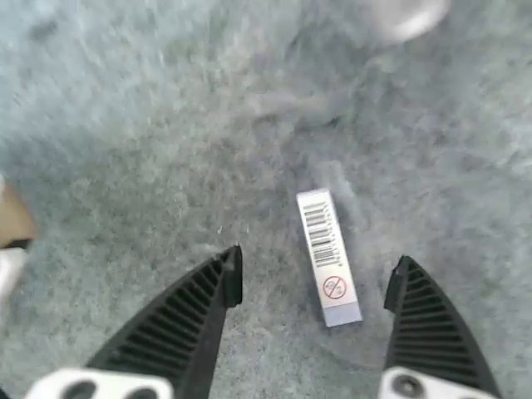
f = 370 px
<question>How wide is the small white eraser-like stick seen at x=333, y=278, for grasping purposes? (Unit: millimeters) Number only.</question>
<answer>16</answer>
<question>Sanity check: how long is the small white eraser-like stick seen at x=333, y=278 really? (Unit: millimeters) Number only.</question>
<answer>63</answer>
